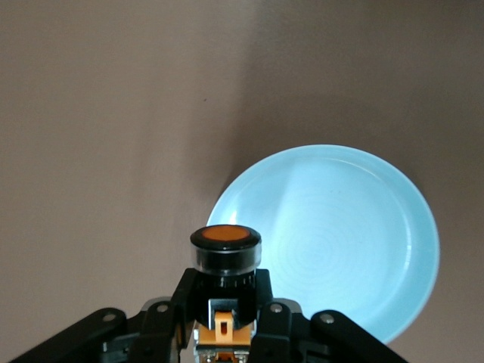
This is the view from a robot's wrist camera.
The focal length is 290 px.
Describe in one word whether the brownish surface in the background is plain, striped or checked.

Plain

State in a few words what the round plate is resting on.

A plain brownish surface

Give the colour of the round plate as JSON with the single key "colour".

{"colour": "light blue"}

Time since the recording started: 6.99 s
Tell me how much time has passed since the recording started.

6.99 s

For my lab report, what is the width of the item seen at <225, 260>? Round it. Use a full sentence.

The width across the item seen at <225, 260> works out to 3 cm.

